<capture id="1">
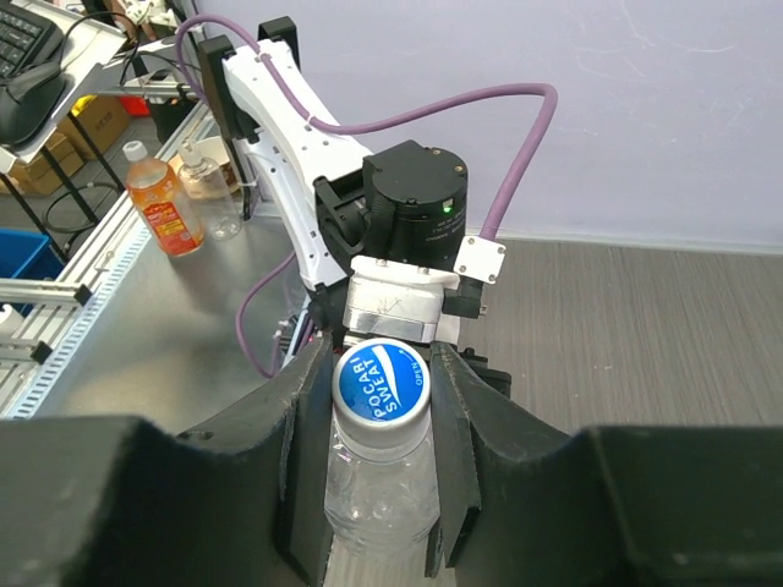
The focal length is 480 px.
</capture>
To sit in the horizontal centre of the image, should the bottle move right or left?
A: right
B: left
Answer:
A
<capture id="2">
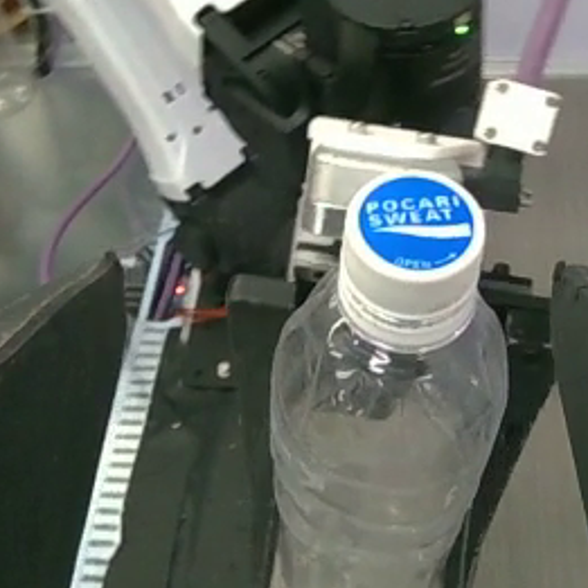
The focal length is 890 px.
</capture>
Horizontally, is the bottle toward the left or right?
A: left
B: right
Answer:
B
